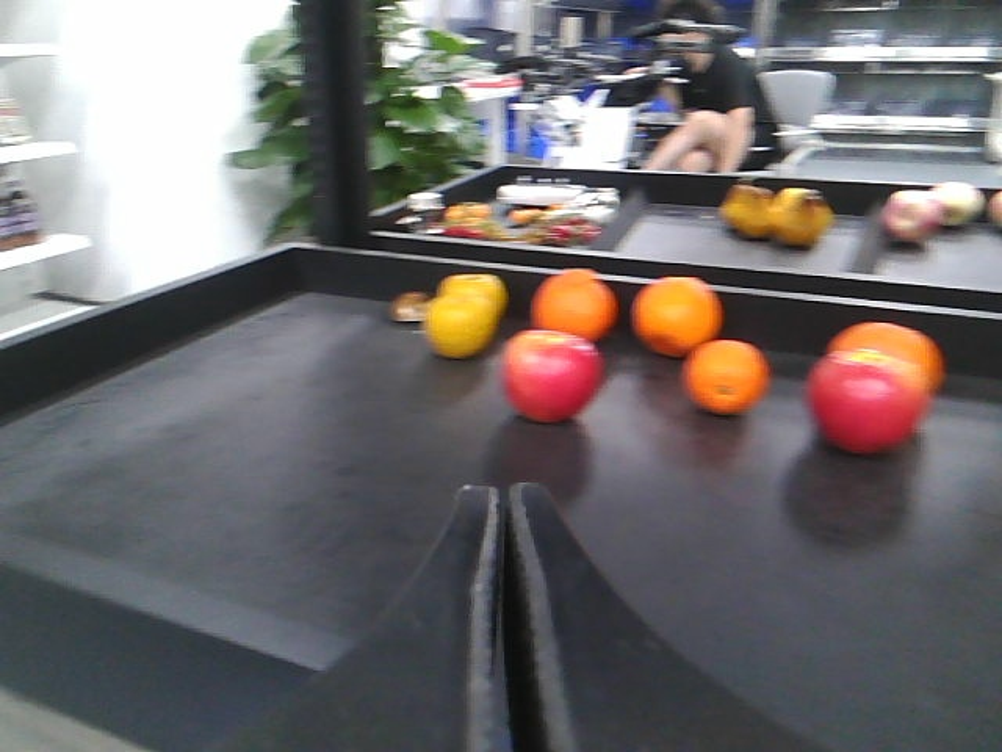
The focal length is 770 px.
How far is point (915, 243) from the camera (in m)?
1.398
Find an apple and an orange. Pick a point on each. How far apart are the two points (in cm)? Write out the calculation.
Apple: pixel (551, 368), depth ≈ 72.8 cm
Orange: pixel (677, 309), depth ≈ 88.7 cm
Difference in the image plane ≈ 16.8 cm
Depth difference = 88.7 − 72.8 = 15.9 cm
Straight-line distance = √(difference in the image plane² + depth difference²) = √(16.8² + 15.9²) = 23.1 cm
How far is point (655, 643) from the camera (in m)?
0.076
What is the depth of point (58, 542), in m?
0.577
